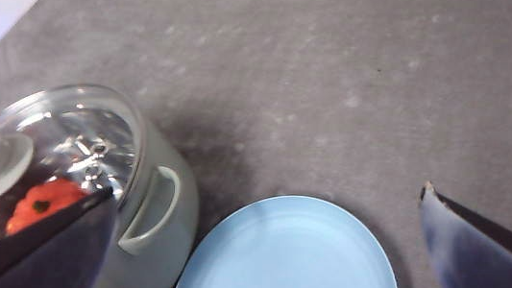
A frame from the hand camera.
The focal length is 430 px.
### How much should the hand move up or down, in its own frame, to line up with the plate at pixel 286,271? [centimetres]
Down by 21.1 centimeters

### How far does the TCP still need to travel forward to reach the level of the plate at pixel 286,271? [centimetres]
21.0 centimeters

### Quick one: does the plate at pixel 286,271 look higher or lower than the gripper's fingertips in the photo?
Lower

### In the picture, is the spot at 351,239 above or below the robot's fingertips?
Below

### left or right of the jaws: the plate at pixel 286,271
Right

